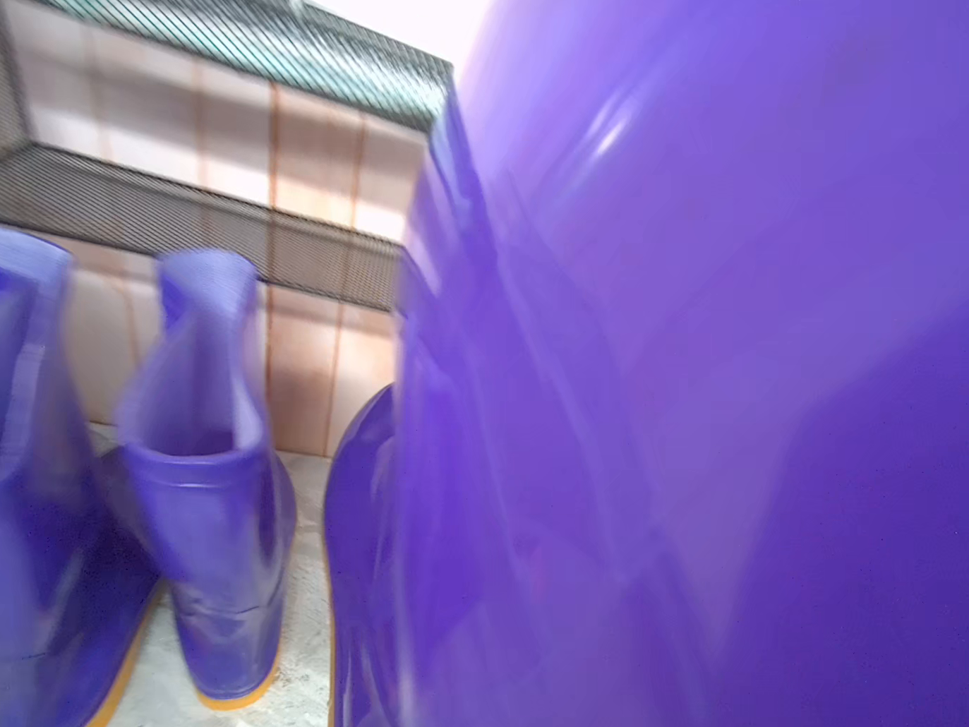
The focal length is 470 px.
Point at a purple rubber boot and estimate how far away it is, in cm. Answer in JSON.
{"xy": [208, 475], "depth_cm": 17.7}
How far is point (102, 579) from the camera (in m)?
0.32
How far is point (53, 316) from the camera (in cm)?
20.3
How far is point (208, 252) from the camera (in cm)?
26.0
